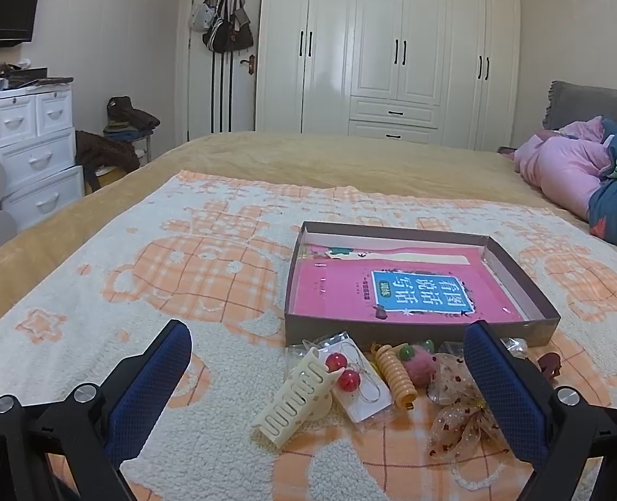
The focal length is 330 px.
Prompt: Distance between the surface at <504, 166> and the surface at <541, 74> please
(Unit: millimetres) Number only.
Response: 1515

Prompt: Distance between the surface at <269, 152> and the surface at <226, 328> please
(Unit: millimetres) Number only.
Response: 996

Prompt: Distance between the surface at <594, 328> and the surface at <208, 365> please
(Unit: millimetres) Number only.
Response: 454

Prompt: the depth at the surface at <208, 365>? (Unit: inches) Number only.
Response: 10.6

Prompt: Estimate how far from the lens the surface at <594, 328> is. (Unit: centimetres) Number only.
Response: 30.2

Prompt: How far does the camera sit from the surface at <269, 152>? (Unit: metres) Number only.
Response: 1.211

